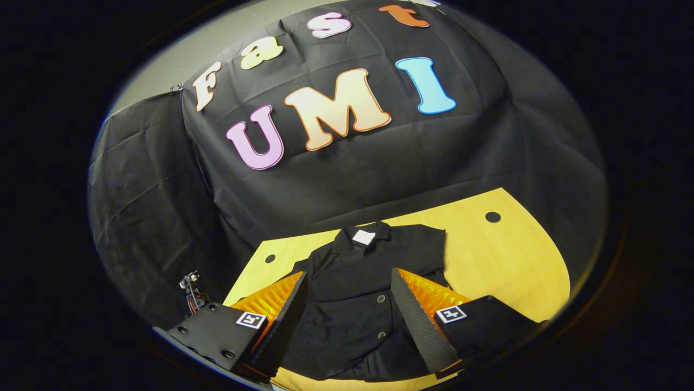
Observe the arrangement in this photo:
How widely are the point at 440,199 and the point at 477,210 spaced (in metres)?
0.279

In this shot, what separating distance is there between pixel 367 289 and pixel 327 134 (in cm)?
63.6

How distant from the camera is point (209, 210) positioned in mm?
862

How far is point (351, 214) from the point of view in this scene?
86.4 cm

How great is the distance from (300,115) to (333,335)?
2.780 feet

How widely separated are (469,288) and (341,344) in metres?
0.318

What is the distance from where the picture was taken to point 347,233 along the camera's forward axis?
2.151ft

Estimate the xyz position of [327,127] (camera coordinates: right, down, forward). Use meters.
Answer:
(-0.060, -0.383, 0.643)

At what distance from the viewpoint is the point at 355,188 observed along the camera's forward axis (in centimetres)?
78.1

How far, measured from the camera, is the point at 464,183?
0.679 meters

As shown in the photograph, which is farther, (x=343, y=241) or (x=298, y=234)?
(x=298, y=234)

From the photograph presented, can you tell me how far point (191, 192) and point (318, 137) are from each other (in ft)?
2.640

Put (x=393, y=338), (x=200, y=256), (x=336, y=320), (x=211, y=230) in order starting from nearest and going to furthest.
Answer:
(x=393, y=338) → (x=336, y=320) → (x=200, y=256) → (x=211, y=230)

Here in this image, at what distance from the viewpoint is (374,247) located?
0.530m

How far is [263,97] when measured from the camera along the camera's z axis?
579 mm

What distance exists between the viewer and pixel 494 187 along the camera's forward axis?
0.651 m

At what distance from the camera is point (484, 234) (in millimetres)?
384

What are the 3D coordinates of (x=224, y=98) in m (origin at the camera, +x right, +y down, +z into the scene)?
(-0.584, -0.639, 0.560)

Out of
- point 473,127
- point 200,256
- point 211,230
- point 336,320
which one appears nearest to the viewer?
point 336,320

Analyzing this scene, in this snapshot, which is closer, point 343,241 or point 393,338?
point 393,338

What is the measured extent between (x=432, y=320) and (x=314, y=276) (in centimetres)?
48.9

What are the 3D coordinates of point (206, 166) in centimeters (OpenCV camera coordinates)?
(-79.1, -30.0, 79.0)
